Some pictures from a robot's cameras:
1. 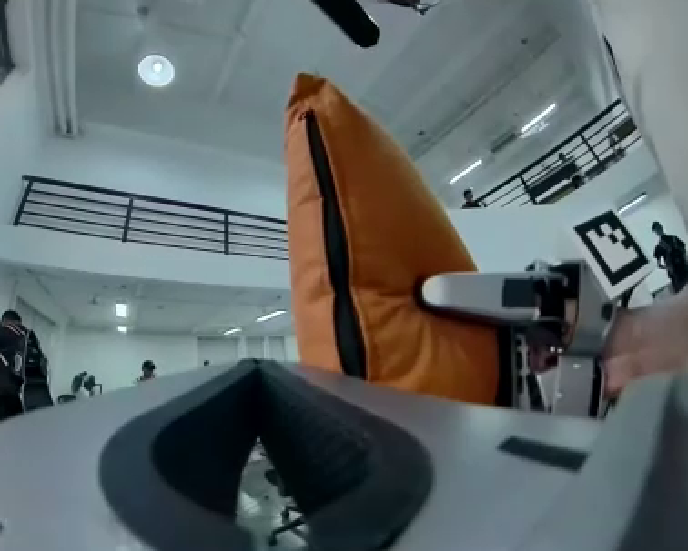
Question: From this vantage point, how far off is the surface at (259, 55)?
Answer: 12.2 feet

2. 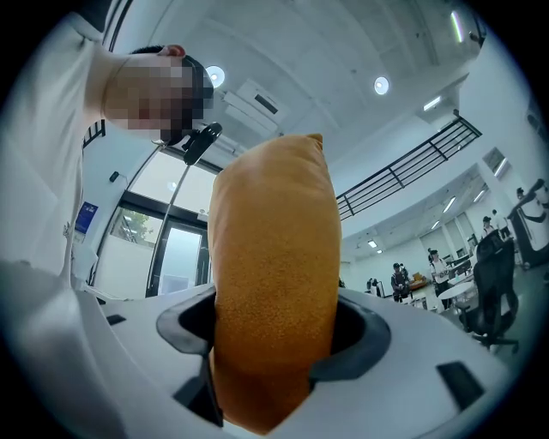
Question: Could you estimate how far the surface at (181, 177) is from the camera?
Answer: 8.3 feet

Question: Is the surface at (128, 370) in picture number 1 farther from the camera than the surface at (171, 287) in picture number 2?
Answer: yes

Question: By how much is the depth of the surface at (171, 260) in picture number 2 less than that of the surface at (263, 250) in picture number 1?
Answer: 8.8 feet

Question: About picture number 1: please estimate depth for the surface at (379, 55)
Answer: 14.5 feet

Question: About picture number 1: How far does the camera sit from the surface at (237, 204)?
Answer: 14.4 feet

